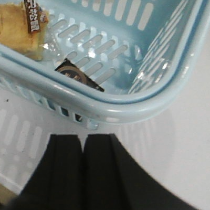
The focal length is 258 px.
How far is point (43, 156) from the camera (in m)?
0.10
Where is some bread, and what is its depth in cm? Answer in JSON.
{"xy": [20, 28], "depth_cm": 36.3}
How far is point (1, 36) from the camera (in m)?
0.36
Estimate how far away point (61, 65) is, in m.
0.36
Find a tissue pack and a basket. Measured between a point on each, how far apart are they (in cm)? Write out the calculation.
Tissue pack: at (78, 75), depth ≈ 36.0 cm
Basket: at (142, 103), depth ≈ 17.8 cm
Offset in the image plane ≈ 5.0 cm
Depth offset = 36.0 - 17.8 = 18.2 cm
Total distance = √(offset in the image plane² + depth offset²) = √(5.0² + 18.2²) = 18.9 cm
